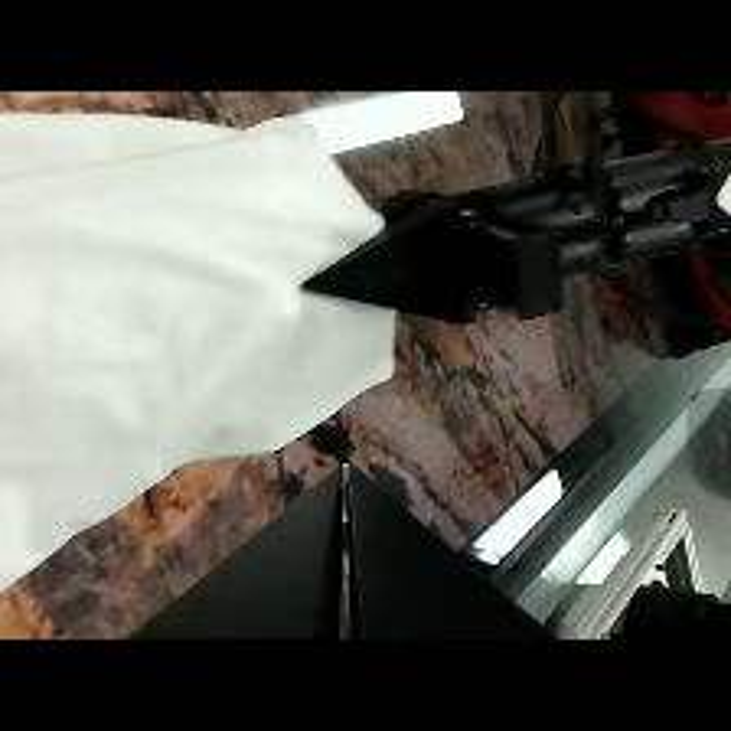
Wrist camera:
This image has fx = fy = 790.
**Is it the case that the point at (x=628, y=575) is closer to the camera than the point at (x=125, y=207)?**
no

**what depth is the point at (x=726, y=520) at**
It's 107.9 centimetres away.

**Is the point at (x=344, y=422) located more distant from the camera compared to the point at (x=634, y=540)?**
no

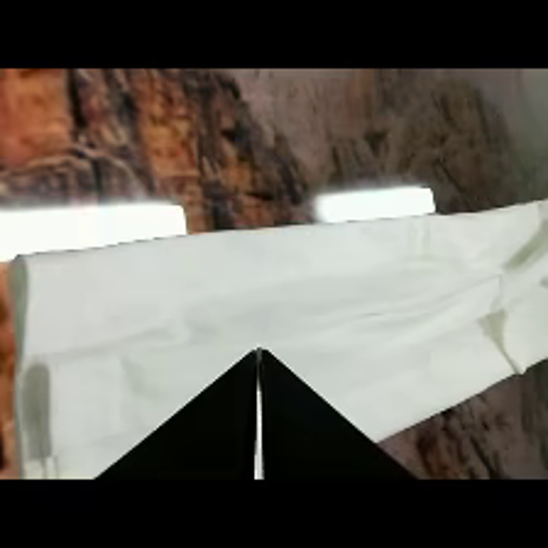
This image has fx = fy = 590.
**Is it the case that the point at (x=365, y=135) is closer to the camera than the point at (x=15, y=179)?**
no

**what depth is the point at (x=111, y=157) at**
It's 34.8 centimetres away.

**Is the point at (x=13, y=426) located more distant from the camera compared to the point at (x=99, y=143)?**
no

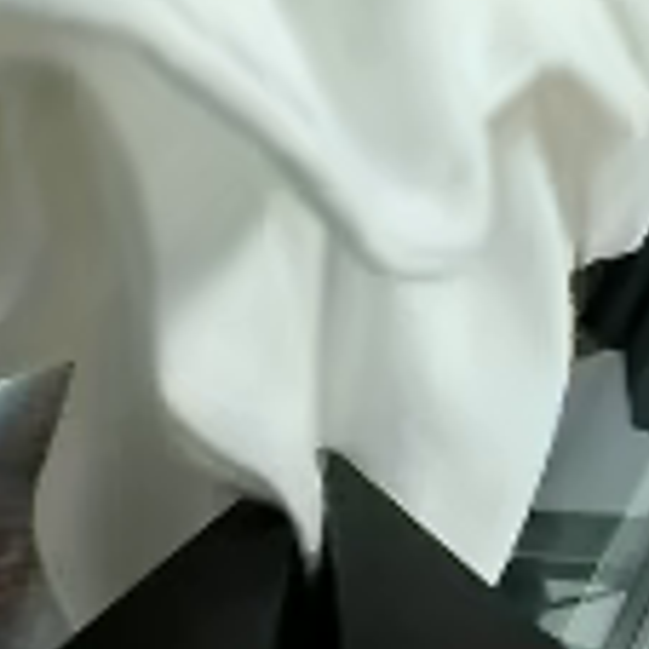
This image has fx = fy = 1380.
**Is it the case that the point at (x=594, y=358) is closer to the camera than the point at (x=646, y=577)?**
yes

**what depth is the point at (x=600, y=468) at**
It's 51.4 centimetres away.

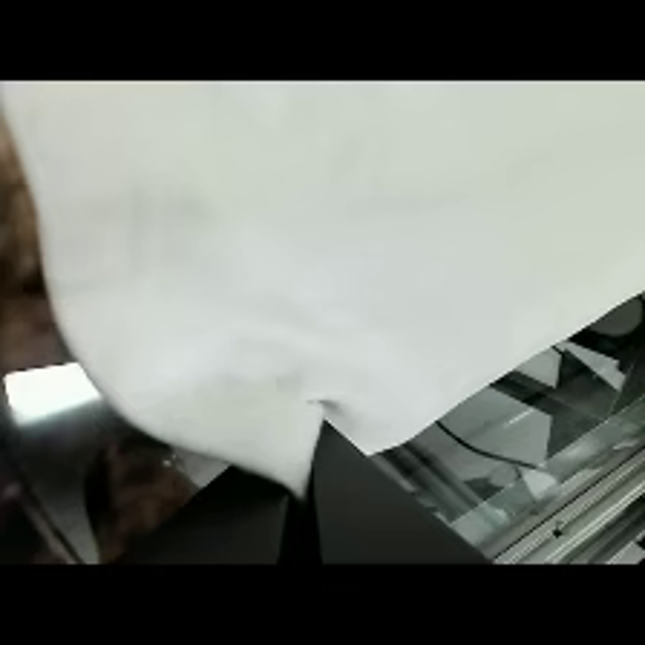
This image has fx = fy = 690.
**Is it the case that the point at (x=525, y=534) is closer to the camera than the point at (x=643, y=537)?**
yes

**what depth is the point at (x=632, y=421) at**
It's 43.5 centimetres away.

